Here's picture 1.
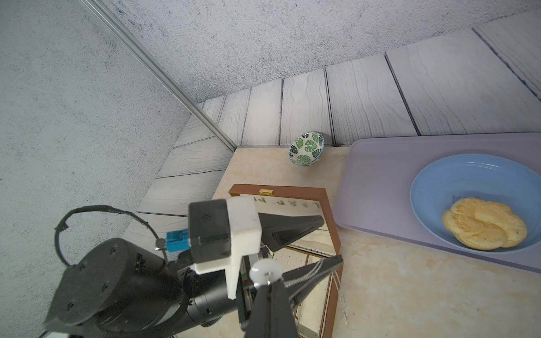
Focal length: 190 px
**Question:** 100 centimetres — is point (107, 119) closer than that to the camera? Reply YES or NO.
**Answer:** YES

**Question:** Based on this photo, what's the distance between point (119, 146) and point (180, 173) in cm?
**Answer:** 21.4 centimetres

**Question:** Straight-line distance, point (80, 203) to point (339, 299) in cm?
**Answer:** 77.1 centimetres

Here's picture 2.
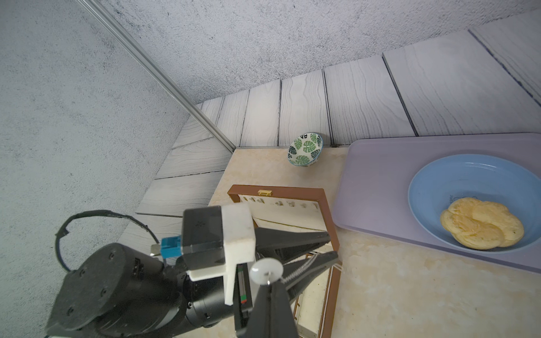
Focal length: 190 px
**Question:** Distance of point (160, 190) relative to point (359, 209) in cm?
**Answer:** 70.3 centimetres

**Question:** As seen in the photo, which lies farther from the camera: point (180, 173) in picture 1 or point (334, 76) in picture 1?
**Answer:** Point (180, 173) in picture 1

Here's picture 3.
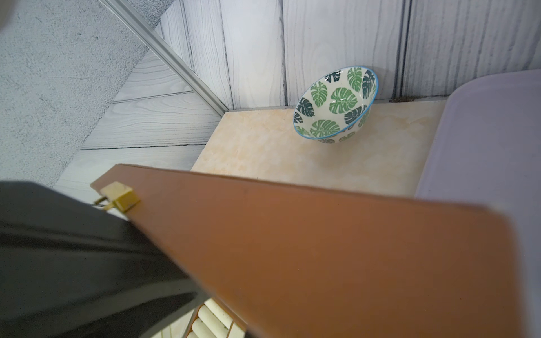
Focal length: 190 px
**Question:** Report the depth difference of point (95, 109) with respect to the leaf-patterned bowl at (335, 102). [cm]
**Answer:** 14.0 centimetres

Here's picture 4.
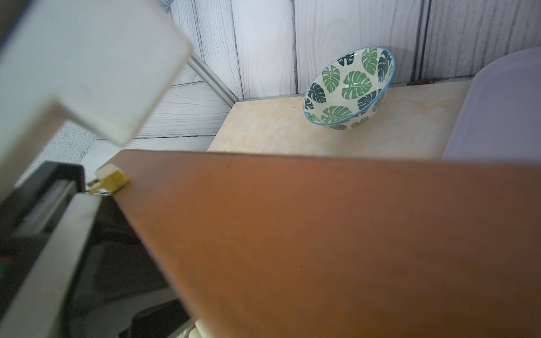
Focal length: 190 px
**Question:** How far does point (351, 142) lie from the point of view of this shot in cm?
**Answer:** 28.2 centimetres

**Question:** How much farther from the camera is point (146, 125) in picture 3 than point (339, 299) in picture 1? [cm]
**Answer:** 8.1 centimetres

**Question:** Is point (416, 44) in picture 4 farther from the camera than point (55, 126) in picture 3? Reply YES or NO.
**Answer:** NO

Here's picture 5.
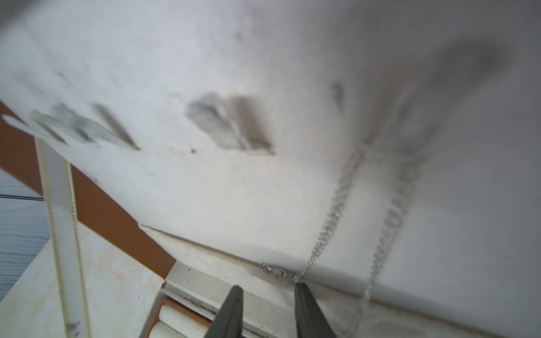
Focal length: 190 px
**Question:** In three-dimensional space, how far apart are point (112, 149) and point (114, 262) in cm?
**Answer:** 29.8 centimetres

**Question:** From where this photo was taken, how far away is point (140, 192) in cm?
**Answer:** 8.6 centimetres

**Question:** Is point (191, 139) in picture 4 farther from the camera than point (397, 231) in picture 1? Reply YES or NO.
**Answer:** YES

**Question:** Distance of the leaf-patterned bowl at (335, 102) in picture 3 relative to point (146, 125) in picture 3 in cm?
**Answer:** 47.9 centimetres

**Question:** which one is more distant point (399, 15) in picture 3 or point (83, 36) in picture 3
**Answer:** Point (83, 36) in picture 3

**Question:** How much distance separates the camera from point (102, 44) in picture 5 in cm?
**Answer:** 3.9 centimetres

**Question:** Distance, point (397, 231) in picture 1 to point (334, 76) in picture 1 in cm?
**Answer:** 38.5 centimetres

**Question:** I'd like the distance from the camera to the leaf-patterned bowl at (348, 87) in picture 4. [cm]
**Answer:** 29.7 centimetres

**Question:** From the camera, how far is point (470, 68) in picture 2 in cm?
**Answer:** 38.6 centimetres

